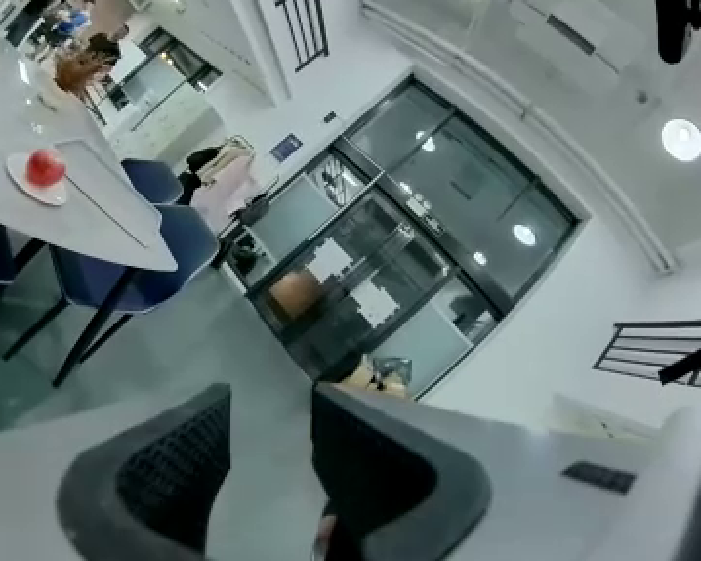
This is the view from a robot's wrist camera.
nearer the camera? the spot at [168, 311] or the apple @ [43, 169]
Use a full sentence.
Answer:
Between the spot at [168, 311] and the apple @ [43, 169], the lens is nearest to the apple @ [43, 169].
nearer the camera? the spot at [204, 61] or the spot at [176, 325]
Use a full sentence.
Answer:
Between the spot at [204, 61] and the spot at [176, 325], the lens is nearest to the spot at [176, 325].
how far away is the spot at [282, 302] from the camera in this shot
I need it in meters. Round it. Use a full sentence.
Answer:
From the lens, the spot at [282, 302] is about 4.0 m away.
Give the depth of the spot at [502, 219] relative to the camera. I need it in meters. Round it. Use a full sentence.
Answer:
The range from the camera to the spot at [502, 219] is 4.2 m.
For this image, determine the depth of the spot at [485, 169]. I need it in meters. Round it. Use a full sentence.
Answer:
In this image, the depth of the spot at [485, 169] is roughly 4.3 m.
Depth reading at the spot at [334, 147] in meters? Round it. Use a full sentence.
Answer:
The distance from the camera to the spot at [334, 147] is 4.2 m.
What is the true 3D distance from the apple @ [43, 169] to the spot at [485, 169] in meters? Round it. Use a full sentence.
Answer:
In the real scene, the apple @ [43, 169] and the spot at [485, 169] are separated by 4.9 m, point to point.
